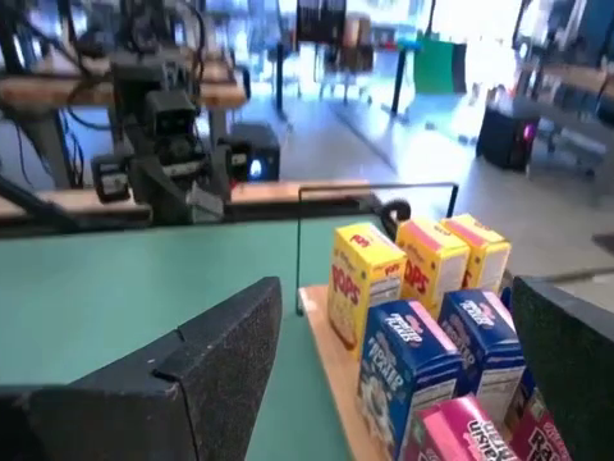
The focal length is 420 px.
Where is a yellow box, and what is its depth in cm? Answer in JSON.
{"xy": [367, 260], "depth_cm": 39.7}
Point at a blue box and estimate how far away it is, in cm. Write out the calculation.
Position in the image: (476, 322)
Opposite edges: (468, 289), (502, 423)
Span in pixels = √((502 − 468)² + (423 − 289)²) = 138 px
Actual span ≈ 11.4 cm
Depth = focal length × actual span / span in pixels = 420 × 11.4 / 138 = 34.7 cm
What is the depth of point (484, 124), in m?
3.868
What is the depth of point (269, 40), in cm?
359.8
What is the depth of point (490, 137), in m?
3.834
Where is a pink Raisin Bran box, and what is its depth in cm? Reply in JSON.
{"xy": [453, 436], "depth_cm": 24.9}
